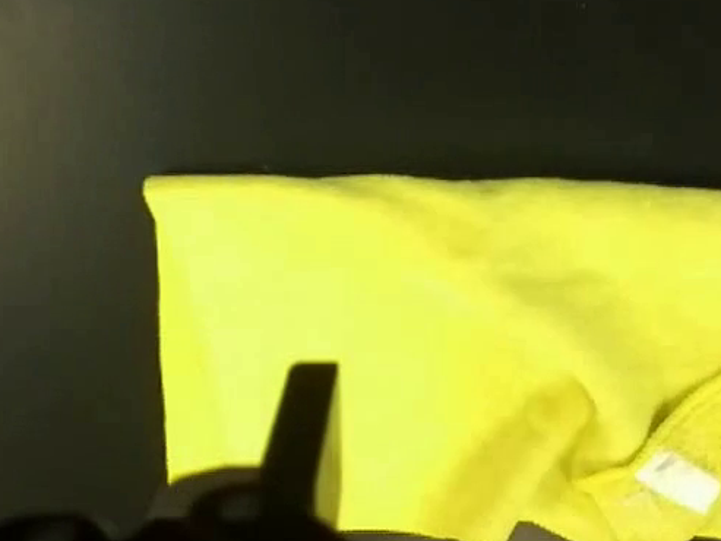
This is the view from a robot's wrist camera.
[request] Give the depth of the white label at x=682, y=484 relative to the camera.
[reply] 463 millimetres.
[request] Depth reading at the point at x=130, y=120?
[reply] 495 millimetres.
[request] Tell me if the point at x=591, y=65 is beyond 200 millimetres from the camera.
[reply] Yes.
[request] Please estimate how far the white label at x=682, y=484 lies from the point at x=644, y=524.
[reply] 29 millimetres.
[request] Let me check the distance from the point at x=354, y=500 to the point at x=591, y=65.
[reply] 235 millimetres.
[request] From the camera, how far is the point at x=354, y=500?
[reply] 521 millimetres.
